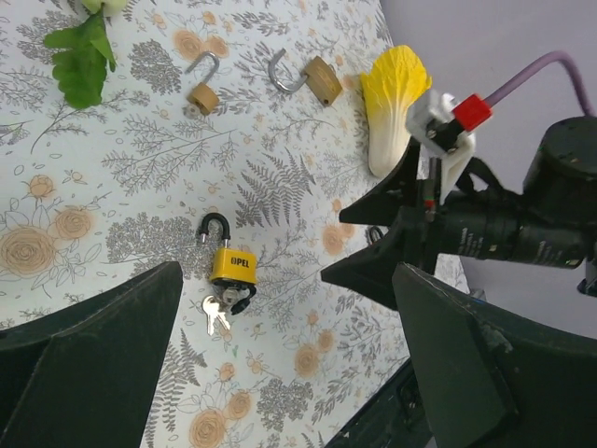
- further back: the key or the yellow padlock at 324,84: The yellow padlock
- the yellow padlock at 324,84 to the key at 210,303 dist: 37cm
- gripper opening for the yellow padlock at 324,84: 6cm
